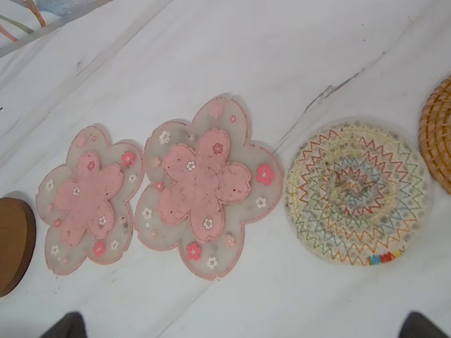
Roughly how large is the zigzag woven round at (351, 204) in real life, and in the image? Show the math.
Physical size ~ 10.3 cm
Endpoints: (328, 260), (384, 128)
Size in pixels = sqrt((384 - 328)**2 + (260 - 128)**2) = 143 px
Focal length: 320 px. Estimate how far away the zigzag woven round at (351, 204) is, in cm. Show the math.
Distance from the camera = focal length * physical size / size in pixels = 320 * 10.3 / 143 = 23.0 cm
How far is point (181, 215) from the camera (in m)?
0.300
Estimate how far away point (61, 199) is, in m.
0.370
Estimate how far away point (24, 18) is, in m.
0.515
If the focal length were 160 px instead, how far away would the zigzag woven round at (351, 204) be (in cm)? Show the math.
Distance from the camera = focal length * physical size / size in pixels = 160 * 10.3 / 143 = 11.5 cm
